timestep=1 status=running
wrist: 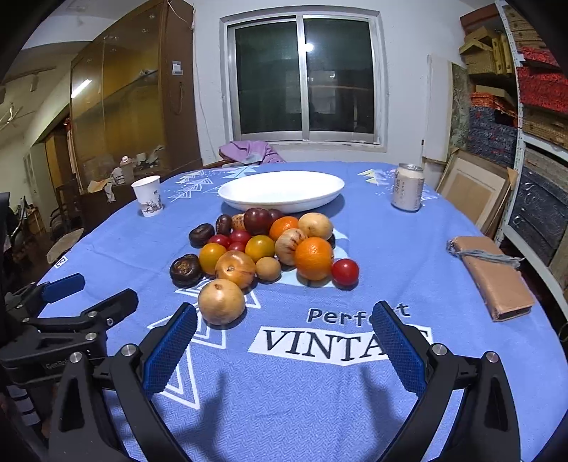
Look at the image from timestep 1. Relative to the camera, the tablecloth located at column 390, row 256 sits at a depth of 27.5 cm.
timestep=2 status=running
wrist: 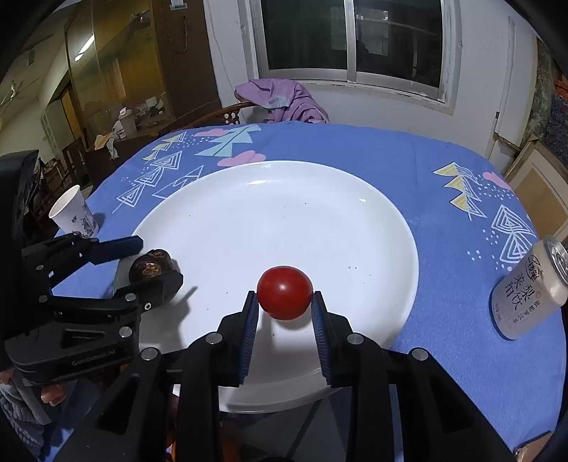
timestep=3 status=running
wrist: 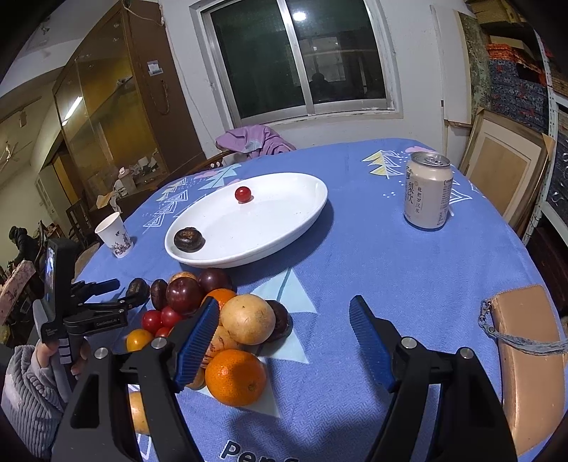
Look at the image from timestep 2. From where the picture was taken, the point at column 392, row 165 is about 28.5 cm away.
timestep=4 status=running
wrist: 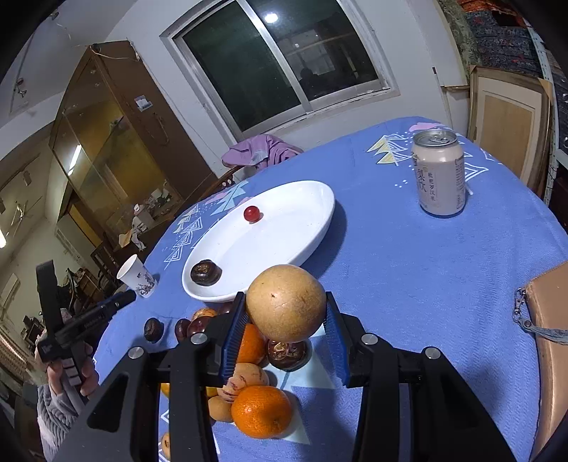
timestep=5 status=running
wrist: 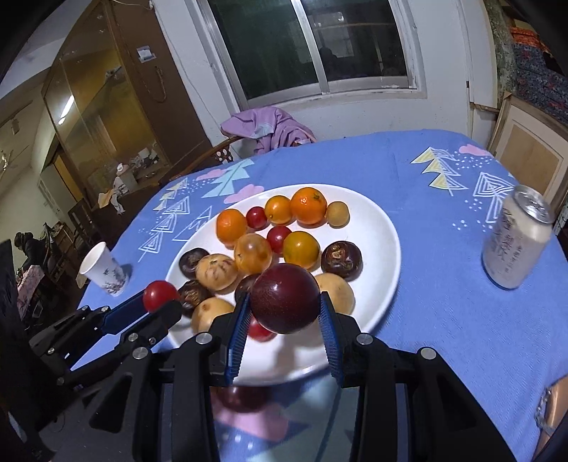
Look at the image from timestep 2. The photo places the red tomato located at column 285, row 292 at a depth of 10.7 cm.
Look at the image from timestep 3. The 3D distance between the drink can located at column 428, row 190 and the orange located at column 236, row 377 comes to 26.6 cm.
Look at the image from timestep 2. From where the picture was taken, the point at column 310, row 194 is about 23.9 cm away.
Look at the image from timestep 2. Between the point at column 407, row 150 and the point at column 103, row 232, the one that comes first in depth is the point at column 103, row 232.
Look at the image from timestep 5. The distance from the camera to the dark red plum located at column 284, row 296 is 10.3 cm.
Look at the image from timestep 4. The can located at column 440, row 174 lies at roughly 17.5 cm from the camera.
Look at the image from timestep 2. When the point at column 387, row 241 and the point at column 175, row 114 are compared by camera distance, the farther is the point at column 175, row 114.
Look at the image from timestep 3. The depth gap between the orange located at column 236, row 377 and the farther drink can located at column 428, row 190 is 8.4 cm.
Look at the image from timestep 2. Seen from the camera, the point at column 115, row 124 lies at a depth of 87.7 cm.
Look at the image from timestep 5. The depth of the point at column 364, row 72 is 92.1 cm.
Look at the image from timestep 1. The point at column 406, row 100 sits 110.6 cm from the camera.
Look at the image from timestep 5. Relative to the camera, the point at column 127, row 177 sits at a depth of 102.9 cm.
